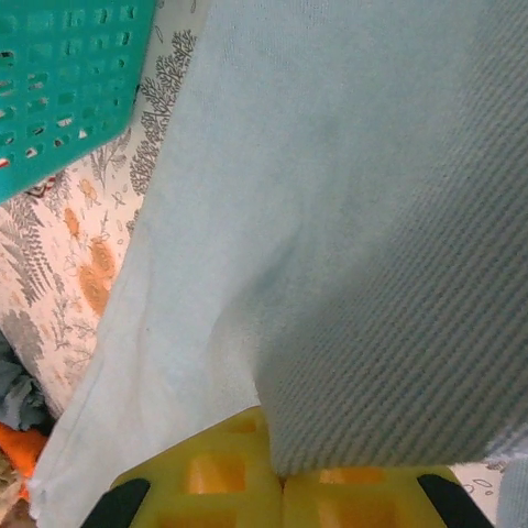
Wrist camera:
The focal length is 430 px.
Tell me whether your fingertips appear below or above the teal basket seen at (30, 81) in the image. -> below
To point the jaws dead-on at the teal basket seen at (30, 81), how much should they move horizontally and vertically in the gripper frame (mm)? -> 91 left, 66 up
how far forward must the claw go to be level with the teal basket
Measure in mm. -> 100
